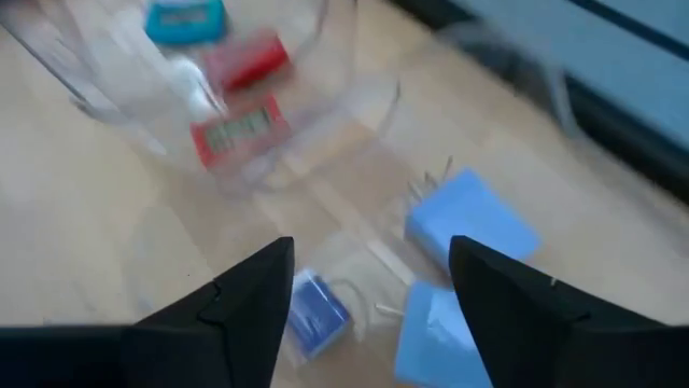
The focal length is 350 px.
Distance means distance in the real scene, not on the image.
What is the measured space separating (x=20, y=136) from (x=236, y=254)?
0.725 feet

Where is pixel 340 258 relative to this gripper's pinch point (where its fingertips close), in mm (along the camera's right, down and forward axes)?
(-12, 23, 109)

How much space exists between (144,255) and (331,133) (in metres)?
0.152

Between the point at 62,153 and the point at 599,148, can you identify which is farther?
the point at 62,153

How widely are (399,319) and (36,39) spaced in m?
0.414

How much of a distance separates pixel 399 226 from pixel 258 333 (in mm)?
157

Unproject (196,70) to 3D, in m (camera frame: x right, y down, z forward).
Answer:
(-0.123, -0.101, 0.292)

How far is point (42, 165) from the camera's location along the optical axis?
270 mm

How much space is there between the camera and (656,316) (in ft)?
0.615

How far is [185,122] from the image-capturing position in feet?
0.888

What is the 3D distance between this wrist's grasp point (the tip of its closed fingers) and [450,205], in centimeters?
9.6

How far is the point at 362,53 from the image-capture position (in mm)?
284

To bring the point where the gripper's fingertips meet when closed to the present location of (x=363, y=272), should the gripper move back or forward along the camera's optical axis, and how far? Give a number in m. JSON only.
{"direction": "forward", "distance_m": 0.105}

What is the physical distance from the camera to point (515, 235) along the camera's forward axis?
0.182 metres

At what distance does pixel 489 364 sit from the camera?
8.4 cm

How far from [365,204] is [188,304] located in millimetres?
173

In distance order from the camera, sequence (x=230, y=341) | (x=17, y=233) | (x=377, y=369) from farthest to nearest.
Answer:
(x=17, y=233) > (x=377, y=369) > (x=230, y=341)

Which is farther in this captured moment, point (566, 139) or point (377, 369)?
point (566, 139)

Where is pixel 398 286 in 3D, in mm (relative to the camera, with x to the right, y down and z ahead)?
(33, 56, 208)

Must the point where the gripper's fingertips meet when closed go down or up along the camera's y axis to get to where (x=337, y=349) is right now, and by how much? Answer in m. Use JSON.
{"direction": "down", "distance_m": 0.071}

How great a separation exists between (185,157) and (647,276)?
30.4 cm

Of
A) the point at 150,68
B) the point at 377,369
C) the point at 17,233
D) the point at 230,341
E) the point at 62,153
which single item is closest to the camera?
the point at 230,341

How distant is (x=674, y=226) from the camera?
204mm

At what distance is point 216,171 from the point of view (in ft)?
0.825

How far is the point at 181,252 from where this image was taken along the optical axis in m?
0.230

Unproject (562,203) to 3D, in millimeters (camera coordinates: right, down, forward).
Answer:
(138, 7, 217)
